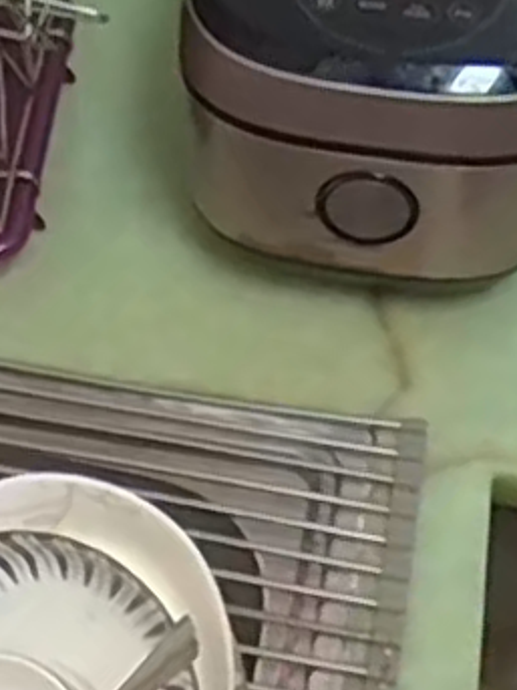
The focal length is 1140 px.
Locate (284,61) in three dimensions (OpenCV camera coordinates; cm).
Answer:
(1.4, -15.2, 61.2)

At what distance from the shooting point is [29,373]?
746 mm

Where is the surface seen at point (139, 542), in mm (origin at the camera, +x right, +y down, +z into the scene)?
(-57, 94, 545)

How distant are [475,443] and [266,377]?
0.473 ft

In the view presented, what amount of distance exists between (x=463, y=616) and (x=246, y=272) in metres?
0.278

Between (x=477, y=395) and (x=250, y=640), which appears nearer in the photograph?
(x=250, y=640)

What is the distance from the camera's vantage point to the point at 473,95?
0.609 meters

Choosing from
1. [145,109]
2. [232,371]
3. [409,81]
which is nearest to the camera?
[409,81]

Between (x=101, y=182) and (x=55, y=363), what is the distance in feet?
0.527

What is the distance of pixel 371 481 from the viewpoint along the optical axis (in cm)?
69.9

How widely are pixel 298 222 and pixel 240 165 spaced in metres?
0.051

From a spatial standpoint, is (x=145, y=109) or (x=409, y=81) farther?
(x=145, y=109)

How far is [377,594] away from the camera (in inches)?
25.84

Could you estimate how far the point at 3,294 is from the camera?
0.785 metres

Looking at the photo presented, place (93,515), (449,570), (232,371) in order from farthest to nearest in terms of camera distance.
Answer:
(232,371) > (449,570) > (93,515)

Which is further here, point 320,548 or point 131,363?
point 131,363

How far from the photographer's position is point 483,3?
0.632 m

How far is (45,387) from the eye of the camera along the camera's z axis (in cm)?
73.7

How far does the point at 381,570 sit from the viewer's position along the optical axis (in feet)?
2.181

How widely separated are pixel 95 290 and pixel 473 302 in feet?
0.861

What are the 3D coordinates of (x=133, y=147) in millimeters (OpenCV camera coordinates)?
(-95, -150, 874)

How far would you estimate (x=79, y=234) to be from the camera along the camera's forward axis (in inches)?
32.03
